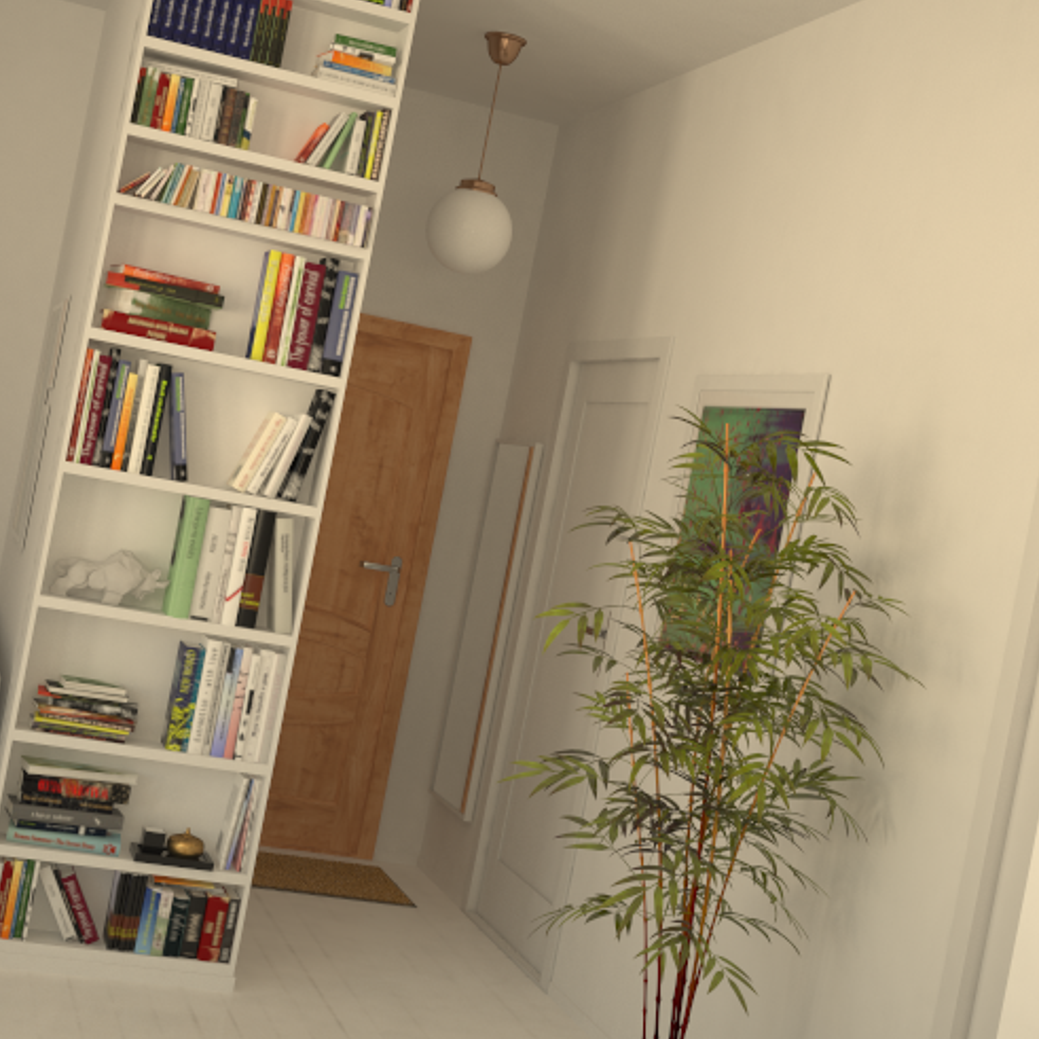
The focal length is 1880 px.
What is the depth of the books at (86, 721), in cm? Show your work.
Edge pixels: (33, 717), (132, 729)
Actual size ≈ 26.9 cm
Size in pixels = √((132 − 33)² + (729 − 717)²) = 100 px
Depth = focal length × actual size ÷ size in pixels = 1880 × 26.9 ÷ 100 = 505.7 cm
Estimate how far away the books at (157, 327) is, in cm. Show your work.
Edge pixels: (102, 318), (214, 342)
Actual size ≈ 31.0 cm
Size in pixels = √((214 − 102)² + (342 − 318)²) = 115 px
Depth = focal length × actual size ÷ size in pixels = 1880 × 31.0 ÷ 115 = 506.8 cm
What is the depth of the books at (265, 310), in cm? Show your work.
Edge pixels: (275, 249), (253, 358)
Actual size ≈ 30.5 cm
Size in pixels = √((275 − 253)² + (358 − 249)²) = 111 px
Depth = focal length × actual size ÷ size in pixels = 1880 × 30.5 ÷ 111 = 516.6 cm
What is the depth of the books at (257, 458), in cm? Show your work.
Edge pixels: (283, 415), (241, 492)
Actual size ≈ 24.0 cm
Size in pixels = √((283 − 241)² + (492 − 415)²) = 88 px
Depth = focal length × actual size ÷ size in pixels = 1880 × 24.0 ÷ 88 = 512.7 cm
